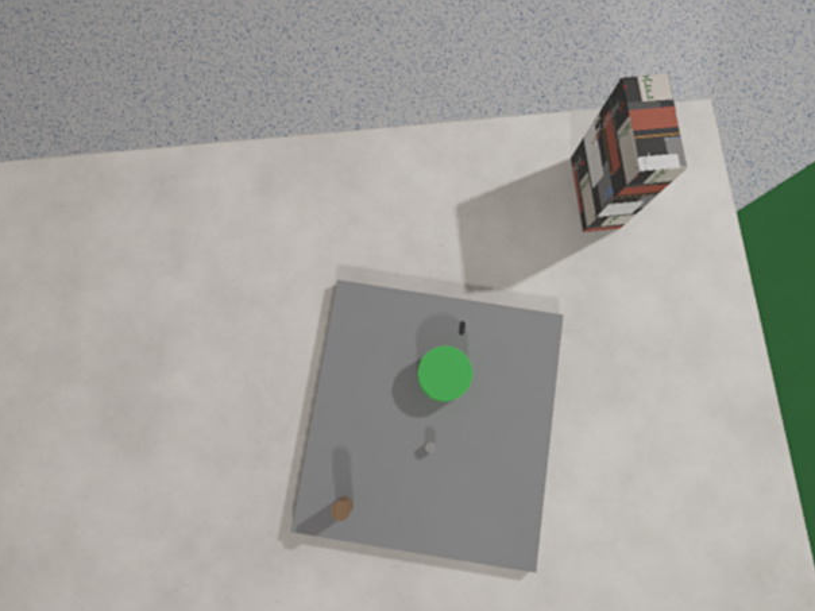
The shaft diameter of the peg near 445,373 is 1.6 inches.
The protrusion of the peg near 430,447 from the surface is 0.4 inches.
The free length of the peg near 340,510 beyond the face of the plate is 1.3 inches.
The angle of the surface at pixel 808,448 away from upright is 0°.
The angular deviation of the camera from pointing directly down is 11°.
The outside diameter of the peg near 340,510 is 0.5 inches.
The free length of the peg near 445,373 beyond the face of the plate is 0.9 inches.
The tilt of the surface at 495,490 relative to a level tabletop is 0°.
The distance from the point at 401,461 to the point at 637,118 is 11.6 inches.
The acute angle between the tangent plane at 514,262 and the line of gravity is 90°.
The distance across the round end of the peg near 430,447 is 0.3 inches.
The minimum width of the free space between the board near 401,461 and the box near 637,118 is 3.0 inches.
